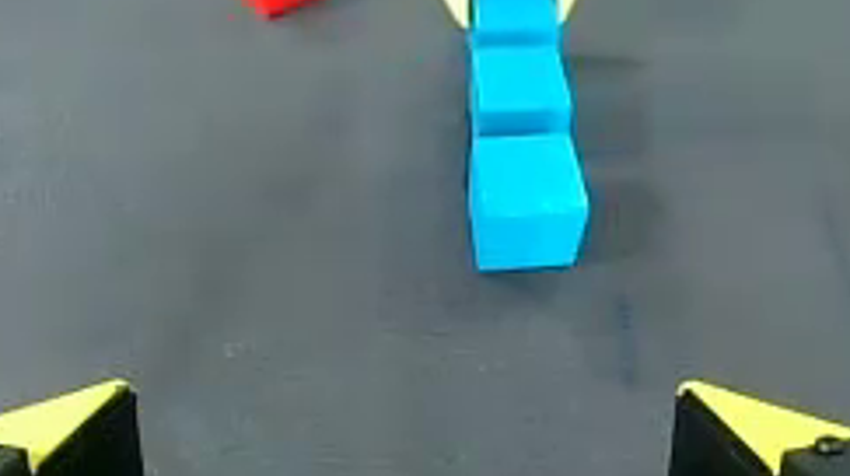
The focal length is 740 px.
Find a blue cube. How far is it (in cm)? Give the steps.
Pixel: (529, 197)
Edges: (524, 139), (531, 268)
Size in pixels = sqrt((531 - 524)**2 + (268 - 139)**2) = 129 px
Actual size ~ 3.9 cm
Distance = focal length * actual size / size in pixels = 740 * 3.9 / 129 = 22.4 cm
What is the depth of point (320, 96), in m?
0.277
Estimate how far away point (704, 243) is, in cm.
23.1
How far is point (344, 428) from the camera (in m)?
0.188
